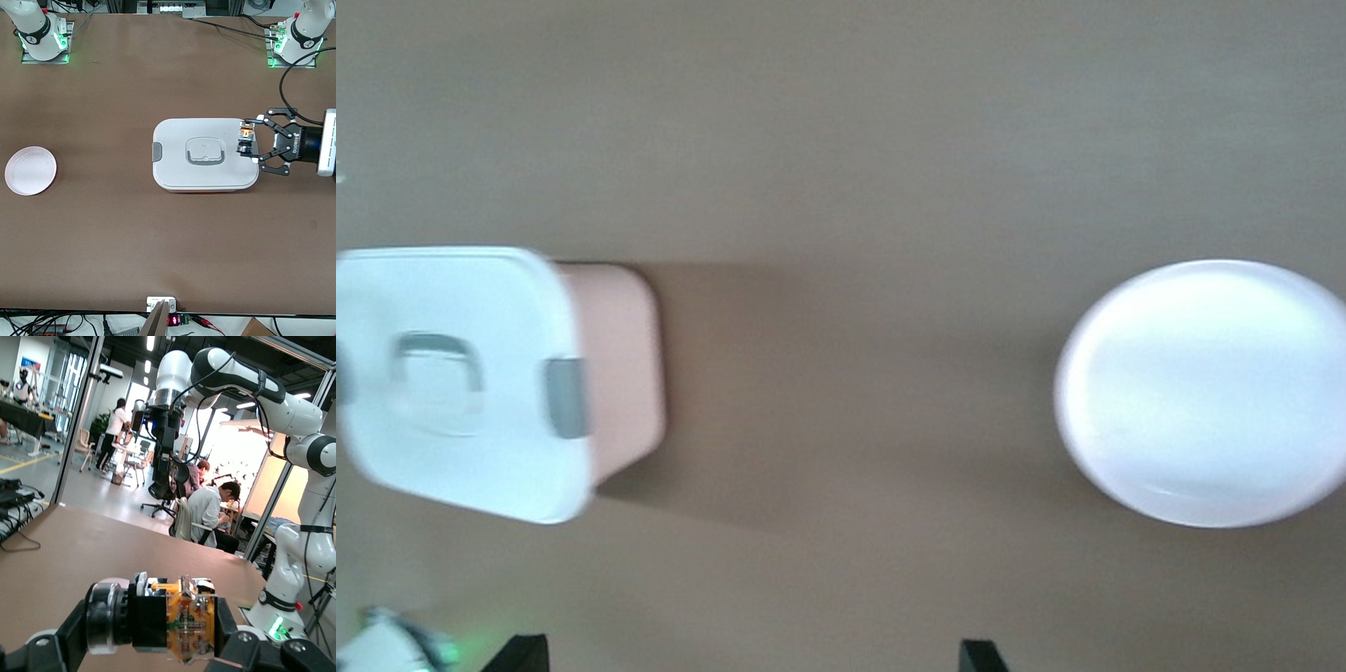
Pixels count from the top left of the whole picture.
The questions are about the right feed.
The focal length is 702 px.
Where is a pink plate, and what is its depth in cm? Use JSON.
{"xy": [1218, 396], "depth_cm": 47.1}
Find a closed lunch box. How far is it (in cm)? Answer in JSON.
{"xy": [461, 452], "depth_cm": 63.6}
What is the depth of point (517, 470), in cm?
60.5
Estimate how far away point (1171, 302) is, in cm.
47.1
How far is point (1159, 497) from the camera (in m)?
0.50
